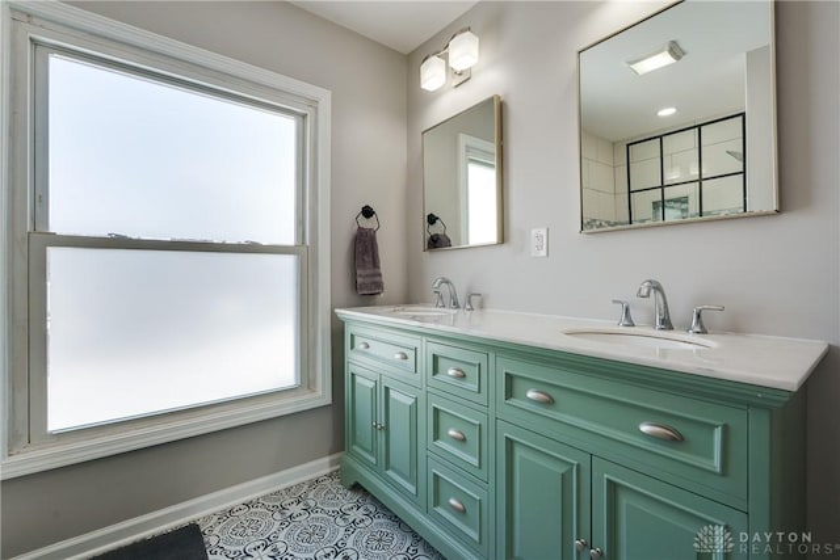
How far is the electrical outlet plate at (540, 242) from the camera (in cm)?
161.9
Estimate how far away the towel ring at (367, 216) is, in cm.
218.2
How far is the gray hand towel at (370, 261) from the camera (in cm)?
213.9
